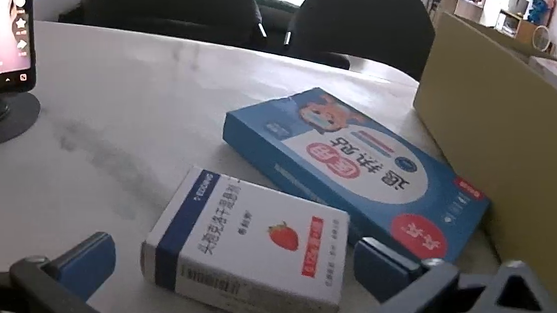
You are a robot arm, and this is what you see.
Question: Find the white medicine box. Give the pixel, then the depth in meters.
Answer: [247, 247], 0.156 m

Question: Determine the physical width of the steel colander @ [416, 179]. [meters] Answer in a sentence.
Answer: No steel colander in view, so I can't say.

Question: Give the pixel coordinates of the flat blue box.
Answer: [353, 172]

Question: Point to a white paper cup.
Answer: I don't see a white paper cup.

